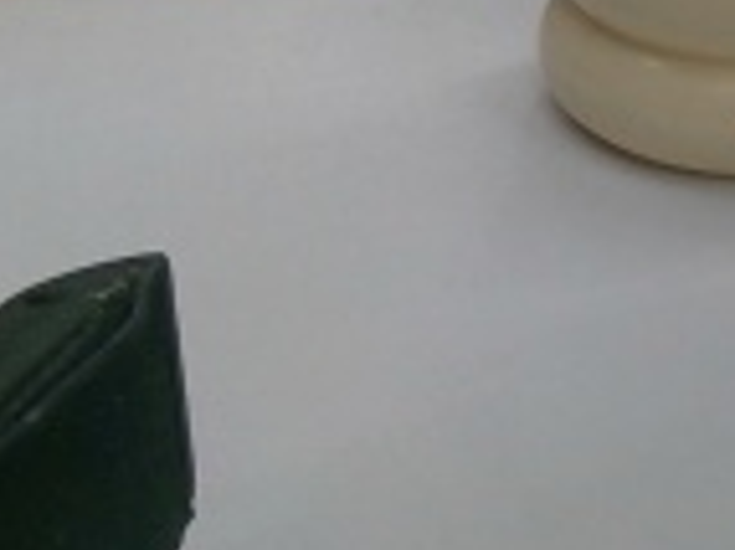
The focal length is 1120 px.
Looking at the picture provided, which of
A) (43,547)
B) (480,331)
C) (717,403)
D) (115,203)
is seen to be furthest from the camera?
(115,203)

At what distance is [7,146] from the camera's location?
31.1 centimetres

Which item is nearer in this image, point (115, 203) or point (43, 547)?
point (43, 547)

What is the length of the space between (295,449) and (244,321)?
0.135 feet

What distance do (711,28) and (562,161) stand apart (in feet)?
0.19

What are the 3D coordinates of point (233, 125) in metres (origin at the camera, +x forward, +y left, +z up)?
(0.316, 0.035, 0.041)

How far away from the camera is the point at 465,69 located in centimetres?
33.7

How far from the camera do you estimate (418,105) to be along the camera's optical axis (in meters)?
0.32

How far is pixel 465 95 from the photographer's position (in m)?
0.32

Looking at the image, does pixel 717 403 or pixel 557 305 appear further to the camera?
pixel 557 305

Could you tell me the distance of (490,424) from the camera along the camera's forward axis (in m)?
0.21

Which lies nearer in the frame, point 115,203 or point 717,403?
point 717,403

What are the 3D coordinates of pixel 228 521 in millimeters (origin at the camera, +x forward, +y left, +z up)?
(201, 22, -42)

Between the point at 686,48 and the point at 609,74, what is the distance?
0.074 ft

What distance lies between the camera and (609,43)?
273 mm

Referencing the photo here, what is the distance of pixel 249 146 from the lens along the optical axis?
30.5 centimetres

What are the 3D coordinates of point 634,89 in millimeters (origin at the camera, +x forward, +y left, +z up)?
(270, -67, 46)

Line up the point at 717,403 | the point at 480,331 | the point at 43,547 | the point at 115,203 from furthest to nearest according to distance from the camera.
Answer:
the point at 115,203
the point at 480,331
the point at 717,403
the point at 43,547

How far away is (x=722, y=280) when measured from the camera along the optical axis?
0.24 metres

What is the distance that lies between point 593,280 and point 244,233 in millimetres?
83

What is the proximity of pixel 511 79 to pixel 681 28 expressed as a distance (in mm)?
82

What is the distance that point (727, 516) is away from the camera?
0.19 meters

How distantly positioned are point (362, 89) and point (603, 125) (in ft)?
0.26
